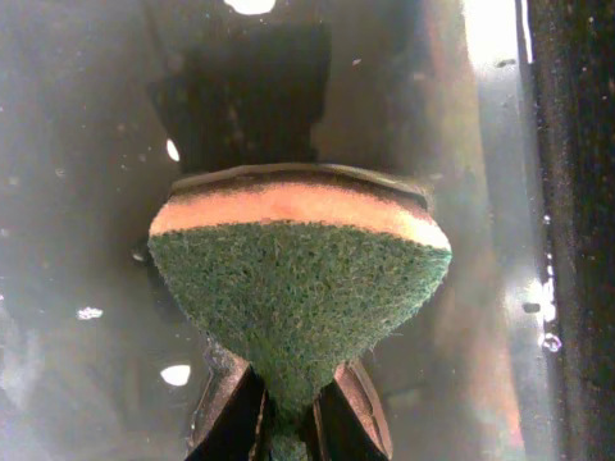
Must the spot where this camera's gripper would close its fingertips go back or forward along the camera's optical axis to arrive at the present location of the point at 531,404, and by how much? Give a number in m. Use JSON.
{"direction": "forward", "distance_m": 0.030}

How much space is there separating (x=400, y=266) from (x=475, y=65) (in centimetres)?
4.9

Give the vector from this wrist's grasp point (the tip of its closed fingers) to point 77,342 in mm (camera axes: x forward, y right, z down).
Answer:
(6, -53, -6)

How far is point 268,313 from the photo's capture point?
0.245 ft

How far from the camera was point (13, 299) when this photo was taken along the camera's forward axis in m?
0.10

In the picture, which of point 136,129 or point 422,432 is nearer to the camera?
point 136,129

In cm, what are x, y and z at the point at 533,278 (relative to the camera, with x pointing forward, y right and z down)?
(10.8, 5.7, 1.2)

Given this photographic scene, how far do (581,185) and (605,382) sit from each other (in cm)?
5.1

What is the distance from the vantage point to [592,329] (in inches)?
3.98

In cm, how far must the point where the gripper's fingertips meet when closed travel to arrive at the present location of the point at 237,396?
2.3

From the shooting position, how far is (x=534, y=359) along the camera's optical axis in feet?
0.39

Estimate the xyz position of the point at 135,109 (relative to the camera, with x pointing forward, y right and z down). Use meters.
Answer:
(0.085, -0.036, -0.025)

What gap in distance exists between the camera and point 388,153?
0.310 ft

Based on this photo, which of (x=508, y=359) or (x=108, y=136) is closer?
(x=108, y=136)

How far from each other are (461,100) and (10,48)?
93 mm

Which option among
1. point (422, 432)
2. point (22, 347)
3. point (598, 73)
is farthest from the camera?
point (422, 432)

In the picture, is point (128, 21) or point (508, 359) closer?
point (128, 21)

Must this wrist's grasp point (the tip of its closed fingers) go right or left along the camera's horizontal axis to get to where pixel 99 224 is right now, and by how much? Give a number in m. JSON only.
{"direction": "left", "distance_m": 0.042}

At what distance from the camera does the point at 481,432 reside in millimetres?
128

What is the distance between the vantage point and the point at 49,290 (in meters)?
0.10

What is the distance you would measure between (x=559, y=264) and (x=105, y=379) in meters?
0.12

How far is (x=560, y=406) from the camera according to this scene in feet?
0.41

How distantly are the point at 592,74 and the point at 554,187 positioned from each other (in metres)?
0.03

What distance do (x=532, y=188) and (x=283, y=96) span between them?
6.2 centimetres

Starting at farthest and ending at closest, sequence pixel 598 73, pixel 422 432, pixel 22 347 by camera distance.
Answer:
pixel 422 432 → pixel 22 347 → pixel 598 73

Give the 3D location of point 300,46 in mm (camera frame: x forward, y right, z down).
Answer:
(85, -2, -38)

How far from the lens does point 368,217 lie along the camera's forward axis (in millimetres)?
72
